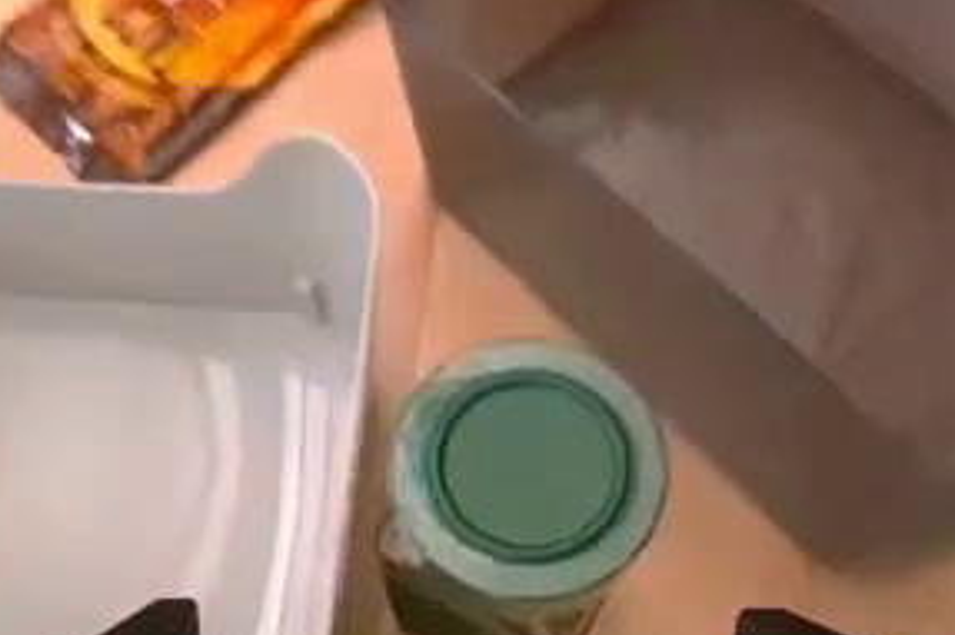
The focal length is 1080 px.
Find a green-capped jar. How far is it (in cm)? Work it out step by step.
Pixel: (527, 447)
Opposite edges: (397, 438), (628, 564)
Size in the image = sqrt((628 - 397)^2 + (564 - 438)^2) = 263 px
True size ≈ 4.3 cm
Distance from the camera = focal length * true size / size in the image = 1080 * 4.3 / 263 = 17.7 cm
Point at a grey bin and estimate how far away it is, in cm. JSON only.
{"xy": [950, 211], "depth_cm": 29.4}
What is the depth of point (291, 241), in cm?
26.6
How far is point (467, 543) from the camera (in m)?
0.174
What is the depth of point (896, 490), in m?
0.212
